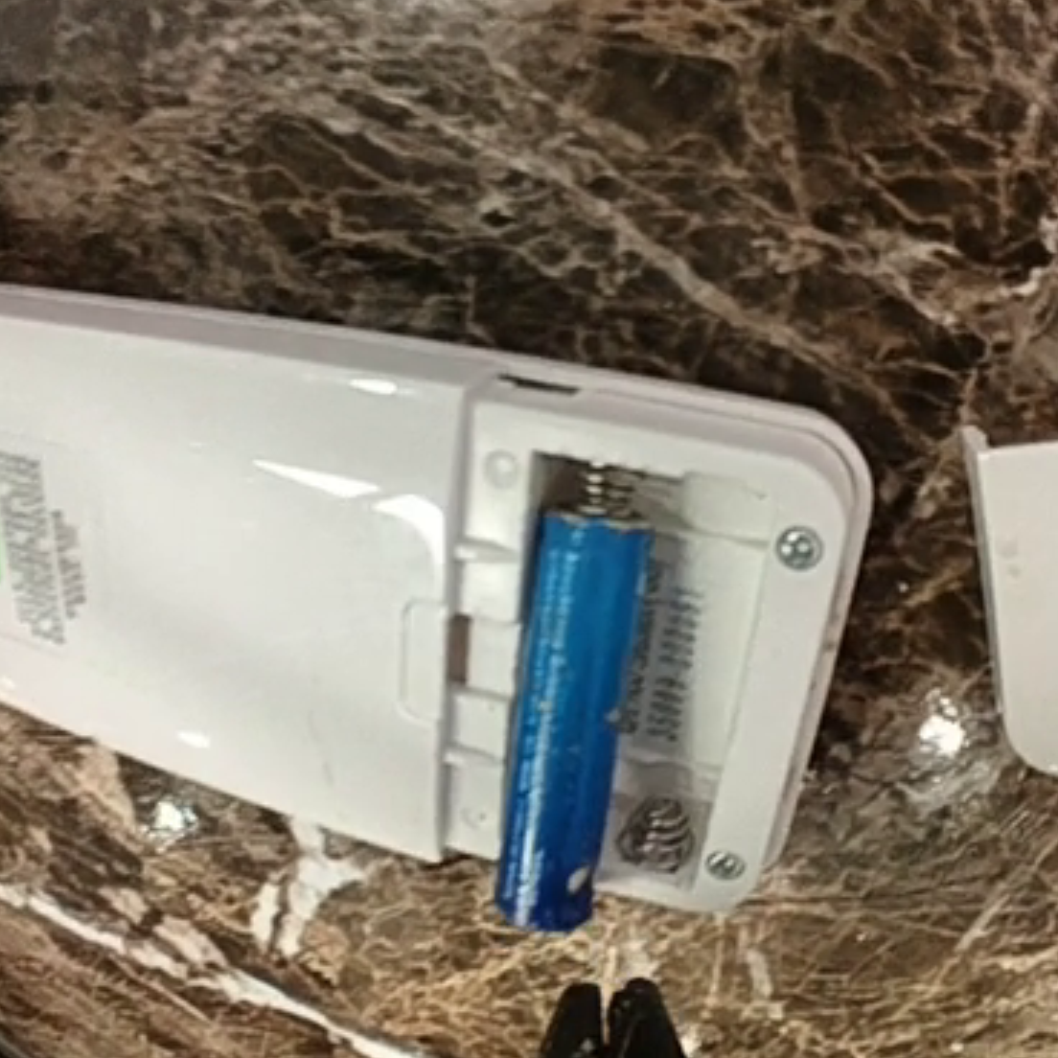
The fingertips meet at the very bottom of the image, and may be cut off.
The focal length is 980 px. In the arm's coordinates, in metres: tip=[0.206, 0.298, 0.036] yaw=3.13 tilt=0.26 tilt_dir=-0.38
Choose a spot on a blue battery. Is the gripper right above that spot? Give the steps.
Blue battery: at (590, 559)
Where the gripper would land: (658, 867)
Gap right in the picture ≈ -0.004 m
Gap up in the picture ≈ 0.048 m
Picture right, in the arm's axes = (cos(yaw), sin(yaw)) = (cos(3.13), sin(3.13)) = (-1.000, 0.012)
Picture up, in the arm's axes = (-sin(yaw), cos(yaw)) = (-0.012, -1.000)
Move = gap right × picture right + gap up × picture up = -0.004 × (-1.000, 0.012) + 0.048 × (-0.012, -1.000) = (0.003, -0.048) m
Goal = tip + move = (0.206, 0.298) + (0.003, -0.048) = (0.209, 0.250) m
Length of the move = √(0.003² + (-0.048)²) = 0.048 m
Lined up (within 0.02 m)? 0.048 ≥ 0.02, so no
